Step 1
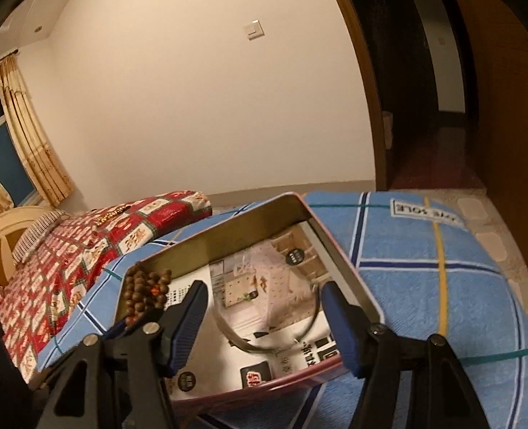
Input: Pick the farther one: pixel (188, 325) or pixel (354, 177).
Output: pixel (354, 177)
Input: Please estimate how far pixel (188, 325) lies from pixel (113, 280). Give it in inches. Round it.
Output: ~11 inches
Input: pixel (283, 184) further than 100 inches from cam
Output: nope
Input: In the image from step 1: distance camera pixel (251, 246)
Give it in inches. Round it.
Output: ~9 inches
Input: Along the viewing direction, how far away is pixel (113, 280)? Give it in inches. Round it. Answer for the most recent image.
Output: ~10 inches
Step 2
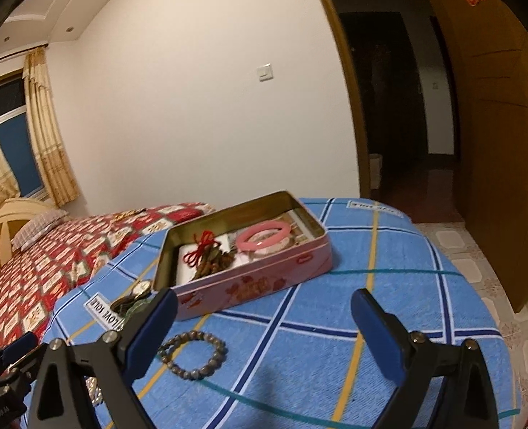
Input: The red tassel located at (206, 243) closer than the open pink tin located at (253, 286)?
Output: nope
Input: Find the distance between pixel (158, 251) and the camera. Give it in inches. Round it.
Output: ~14 inches
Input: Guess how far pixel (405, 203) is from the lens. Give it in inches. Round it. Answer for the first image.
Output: ~8 inches
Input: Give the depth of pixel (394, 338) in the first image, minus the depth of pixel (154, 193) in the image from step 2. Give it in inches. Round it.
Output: -71 inches
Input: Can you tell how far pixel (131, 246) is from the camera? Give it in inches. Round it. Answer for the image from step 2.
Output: ~16 inches
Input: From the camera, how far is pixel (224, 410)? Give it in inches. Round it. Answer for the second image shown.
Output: ~5 inches
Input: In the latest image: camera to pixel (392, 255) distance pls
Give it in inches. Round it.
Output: ~9 inches
